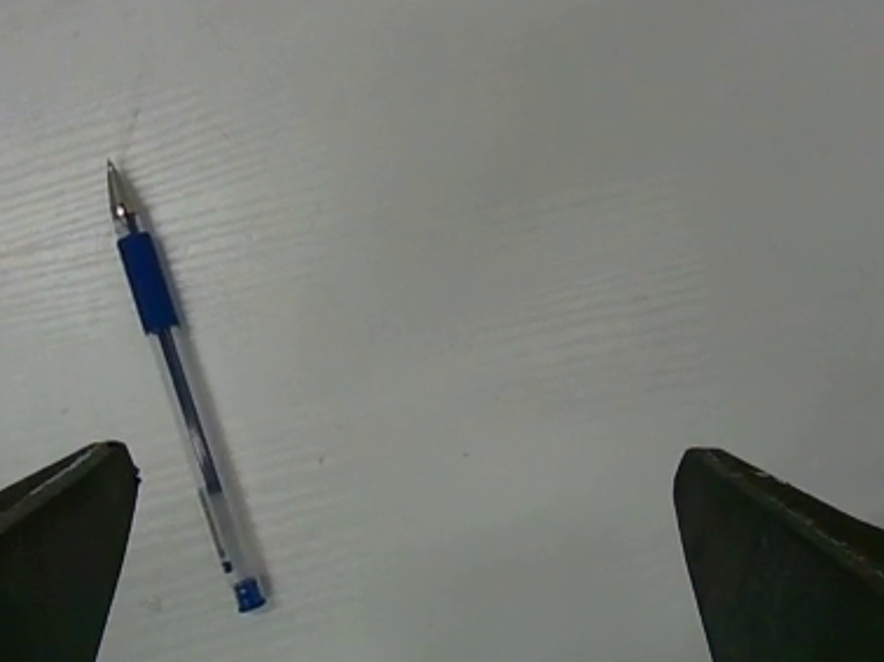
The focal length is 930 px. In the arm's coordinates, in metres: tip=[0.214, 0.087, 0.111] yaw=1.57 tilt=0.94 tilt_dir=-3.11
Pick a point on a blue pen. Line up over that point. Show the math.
Blue pen: at (139, 251)
Going straight down, the gripper lands at: (423, 447)
Offset right in the image ~ -0.081 m
Offset up in the image ~ 0.057 m
Image right, in the arm's axes = (cos(yaw), sin(yaw)) = (cos(1.57), sin(1.57)) = (0.001, 1.000)
Image up, in the arm's axes = (-sin(yaw), cos(yaw)) = (-1.000, 0.001)
Move = offset right * image right + offset up * image up = -0.081 * (0.001, 1.000) + 0.057 * (-1.000, 0.001) = (-0.057, -0.081) m
Target = tip + move = (0.214, 0.087) + (-0.057, -0.081) = (0.157, 0.006) m
Length of the move = sqrt((-0.057)**2 + (-0.081)**2) = 0.099 m
Lined up before moving (within 0.02 m)? 0.099 >= 0.02, so no
